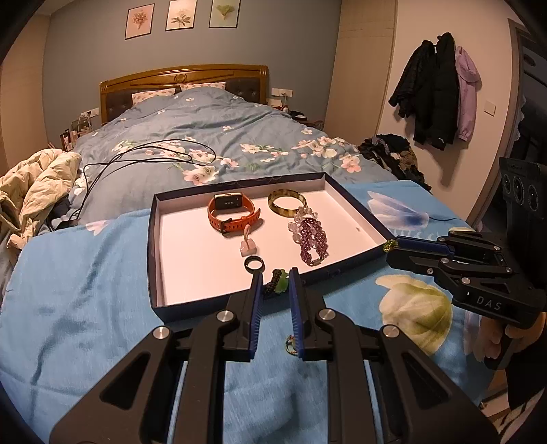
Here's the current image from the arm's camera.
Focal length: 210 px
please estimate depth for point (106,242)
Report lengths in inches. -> Roughly 8.7 in.
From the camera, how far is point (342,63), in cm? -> Roughly 189.1 cm.
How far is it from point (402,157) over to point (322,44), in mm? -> Roughly 1729 mm.
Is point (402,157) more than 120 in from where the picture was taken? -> Nope.
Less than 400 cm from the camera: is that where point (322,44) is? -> Yep.
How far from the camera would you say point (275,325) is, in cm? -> Roughly 18.3 cm.
